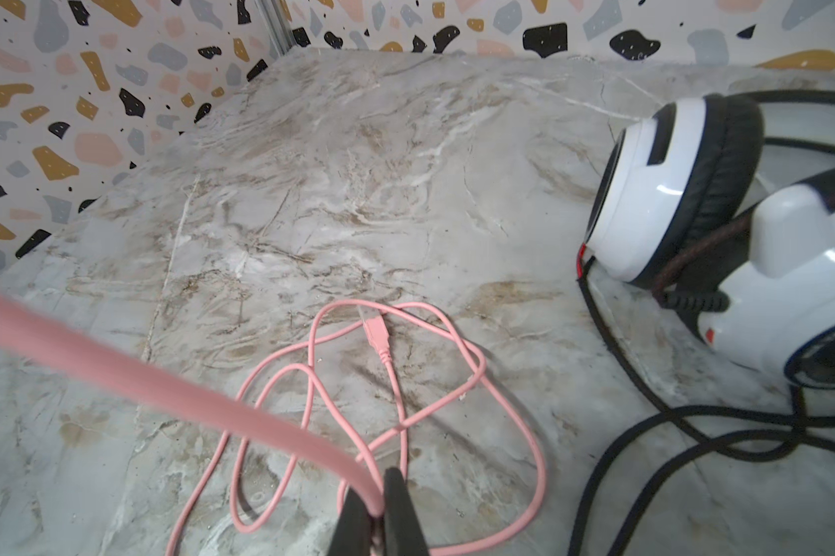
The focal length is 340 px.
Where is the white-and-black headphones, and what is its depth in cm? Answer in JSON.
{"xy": [764, 270], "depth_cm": 13.4}
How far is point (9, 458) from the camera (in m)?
0.286
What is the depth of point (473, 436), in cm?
20.1
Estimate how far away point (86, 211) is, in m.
0.510
